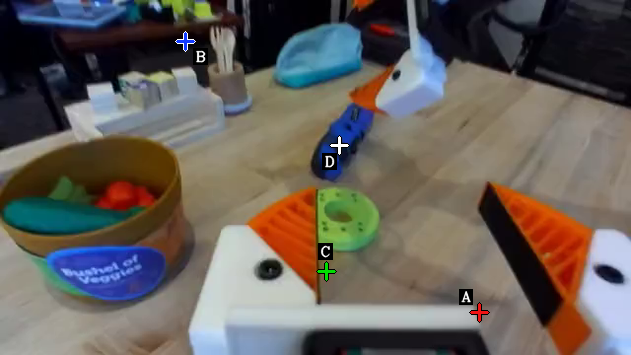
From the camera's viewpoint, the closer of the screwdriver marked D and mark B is the screwdriver marked D.
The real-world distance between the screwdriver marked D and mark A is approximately 26.0 centimeters.
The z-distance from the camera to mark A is 33.4 centimeters.
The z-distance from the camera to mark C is 36.1 centimeters.
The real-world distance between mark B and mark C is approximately 329.7 centimeters.
